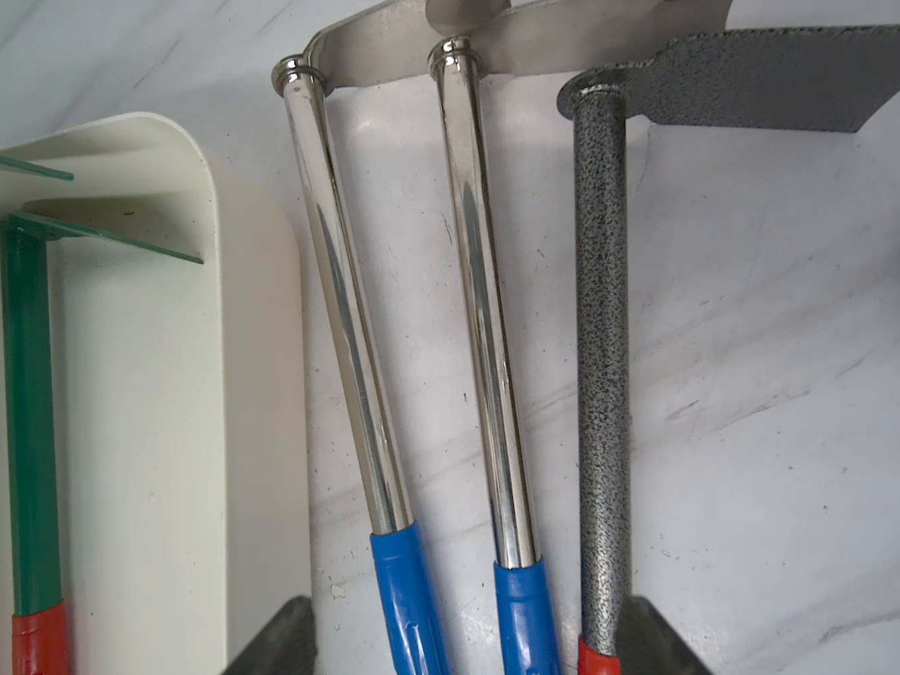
(1) In the image from the wrist camera, what shift lines the gripper up on the blue grip at (416, 640) in m? Number only. Count left and down as positive.
Solution: [+0.027, +0.124]
(2) would 0.12 metres of forward travel leave the gripper short of the blue grip at (416, 640)
Solution: No
